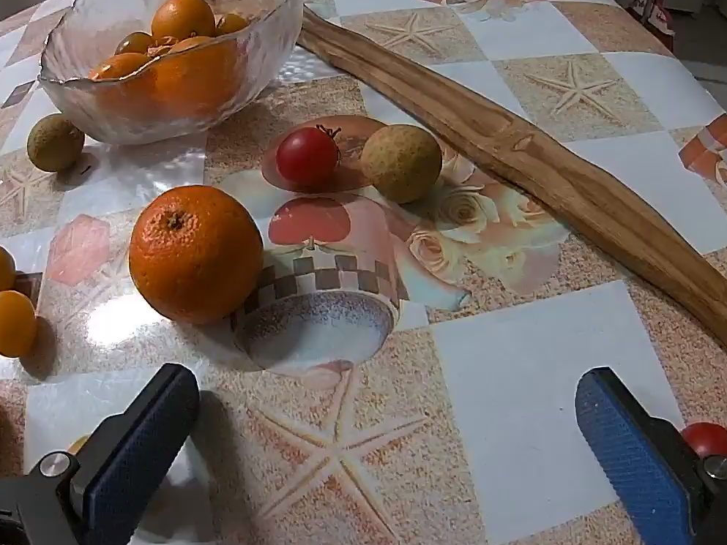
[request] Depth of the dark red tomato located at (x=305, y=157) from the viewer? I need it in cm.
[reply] Maybe 14.4 cm.
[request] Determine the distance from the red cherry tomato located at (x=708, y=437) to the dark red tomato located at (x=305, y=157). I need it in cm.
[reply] Straight line: 14.5 cm.
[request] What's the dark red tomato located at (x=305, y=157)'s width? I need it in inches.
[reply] About 0.8 in, judging by the image.
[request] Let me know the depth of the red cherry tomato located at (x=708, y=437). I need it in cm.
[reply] About 8.5 cm.
